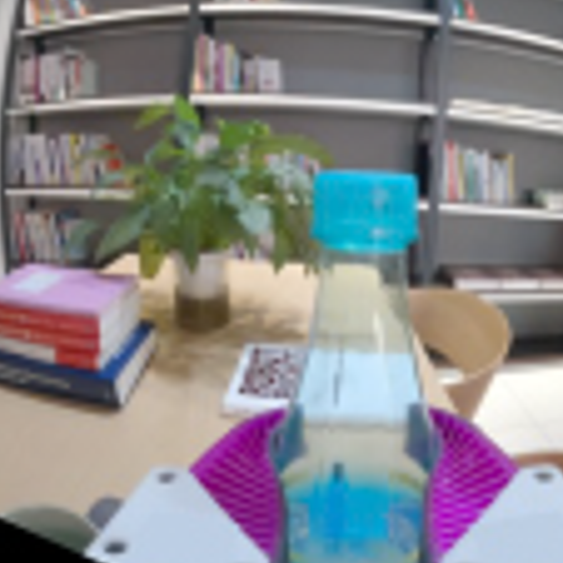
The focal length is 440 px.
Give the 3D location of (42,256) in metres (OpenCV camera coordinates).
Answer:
(-1.348, -0.099, 2.162)

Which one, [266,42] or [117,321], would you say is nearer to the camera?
[117,321]

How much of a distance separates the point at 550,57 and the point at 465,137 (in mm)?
678

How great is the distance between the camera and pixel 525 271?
79.85 inches

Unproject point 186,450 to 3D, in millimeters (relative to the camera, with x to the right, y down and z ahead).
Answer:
(-104, 179, 430)

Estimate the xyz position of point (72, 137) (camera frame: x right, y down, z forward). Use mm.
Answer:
(-1080, -679, 1920)

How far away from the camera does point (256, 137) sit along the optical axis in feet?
2.255

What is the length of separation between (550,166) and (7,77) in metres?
2.941

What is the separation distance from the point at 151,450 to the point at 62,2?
227.7 centimetres

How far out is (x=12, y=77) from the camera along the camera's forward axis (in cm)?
176.1

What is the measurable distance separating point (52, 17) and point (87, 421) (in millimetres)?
2196

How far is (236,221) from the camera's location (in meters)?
0.572

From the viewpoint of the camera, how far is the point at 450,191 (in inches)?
72.10

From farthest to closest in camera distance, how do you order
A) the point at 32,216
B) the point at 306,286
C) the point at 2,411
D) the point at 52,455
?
1. the point at 32,216
2. the point at 306,286
3. the point at 2,411
4. the point at 52,455

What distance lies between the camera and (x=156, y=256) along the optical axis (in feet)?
2.808

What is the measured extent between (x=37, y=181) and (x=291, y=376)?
2.058 m

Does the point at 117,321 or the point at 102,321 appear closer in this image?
the point at 102,321

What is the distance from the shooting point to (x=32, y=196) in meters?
2.195

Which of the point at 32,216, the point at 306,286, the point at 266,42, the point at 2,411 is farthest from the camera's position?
the point at 32,216

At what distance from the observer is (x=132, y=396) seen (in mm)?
519

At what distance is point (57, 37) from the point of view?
1.871 metres

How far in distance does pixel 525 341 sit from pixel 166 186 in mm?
2297

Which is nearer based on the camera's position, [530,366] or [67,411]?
[67,411]
